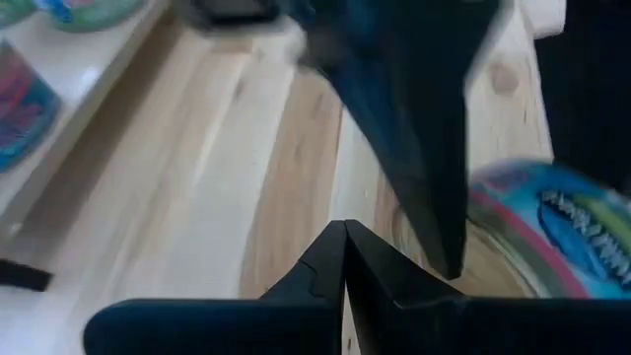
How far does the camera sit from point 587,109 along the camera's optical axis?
102 millimetres

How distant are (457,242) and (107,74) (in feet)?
0.784

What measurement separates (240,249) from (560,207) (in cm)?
14.7

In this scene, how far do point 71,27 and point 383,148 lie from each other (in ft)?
0.866

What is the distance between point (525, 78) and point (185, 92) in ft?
0.829

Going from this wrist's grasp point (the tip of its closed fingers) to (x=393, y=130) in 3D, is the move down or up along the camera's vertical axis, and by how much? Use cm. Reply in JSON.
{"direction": "up", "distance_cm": 3.1}

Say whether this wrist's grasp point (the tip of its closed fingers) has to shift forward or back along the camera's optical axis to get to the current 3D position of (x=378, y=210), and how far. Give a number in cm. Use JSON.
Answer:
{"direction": "forward", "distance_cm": 7.2}

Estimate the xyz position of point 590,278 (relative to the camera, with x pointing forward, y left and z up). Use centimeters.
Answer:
(7.3, -6.3, -2.3)

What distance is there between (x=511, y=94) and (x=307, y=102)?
14.0 centimetres

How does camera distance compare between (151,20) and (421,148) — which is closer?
(421,148)

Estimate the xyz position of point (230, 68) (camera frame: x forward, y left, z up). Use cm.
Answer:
(26.3, 7.2, 9.3)

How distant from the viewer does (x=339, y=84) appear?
92mm

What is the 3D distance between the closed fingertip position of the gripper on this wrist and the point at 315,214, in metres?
0.076

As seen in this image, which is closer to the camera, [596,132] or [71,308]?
[596,132]

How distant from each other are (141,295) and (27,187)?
8.3 cm

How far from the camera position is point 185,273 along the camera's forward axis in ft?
0.574

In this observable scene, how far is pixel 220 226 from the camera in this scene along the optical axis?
18.8cm

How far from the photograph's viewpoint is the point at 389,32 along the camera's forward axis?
54 millimetres

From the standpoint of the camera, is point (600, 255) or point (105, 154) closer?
point (600, 255)

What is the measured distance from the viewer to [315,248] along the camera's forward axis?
8.1cm

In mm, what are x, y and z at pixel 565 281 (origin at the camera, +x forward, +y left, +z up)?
(74, -58, -24)

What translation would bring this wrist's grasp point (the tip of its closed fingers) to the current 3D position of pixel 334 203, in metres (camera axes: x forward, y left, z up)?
(0.077, 0.000, 0.006)

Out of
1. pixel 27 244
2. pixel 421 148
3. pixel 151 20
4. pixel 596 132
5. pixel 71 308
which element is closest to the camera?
pixel 421 148

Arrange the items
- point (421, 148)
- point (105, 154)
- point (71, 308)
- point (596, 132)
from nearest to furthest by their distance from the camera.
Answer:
1. point (421, 148)
2. point (596, 132)
3. point (71, 308)
4. point (105, 154)

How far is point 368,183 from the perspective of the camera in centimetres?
19.2

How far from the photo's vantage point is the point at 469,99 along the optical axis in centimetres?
21.5

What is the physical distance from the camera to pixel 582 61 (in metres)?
0.103
